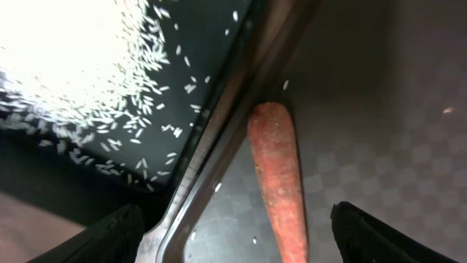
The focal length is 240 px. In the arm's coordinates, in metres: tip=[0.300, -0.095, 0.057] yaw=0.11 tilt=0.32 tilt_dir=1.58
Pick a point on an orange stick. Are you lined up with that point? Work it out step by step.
Orange stick: at (271, 134)
Spot straight below the gripper: (230, 170)
Gap right in the image ~ 0.022 m
Gap up in the image ~ 0.028 m
Image right, in the arm's axes = (cos(yaw), sin(yaw)) = (cos(0.11), sin(0.11)) = (0.994, 0.110)
Image up, in the arm's axes = (-sin(yaw), cos(yaw)) = (-0.110, 0.994)
Move = gap right * image right + gap up * image up = 0.022 * (0.994, 0.110) + 0.028 * (-0.110, 0.994) = (0.019, 0.030) m
Target = tip + move = (0.300, -0.095) + (0.019, 0.030) = (0.319, -0.065) m
Distance to move = sqrt(0.019**2 + 0.030**2) = 0.036 m
Lined up (within 0.02 m)? 0.036 >= 0.02, so no
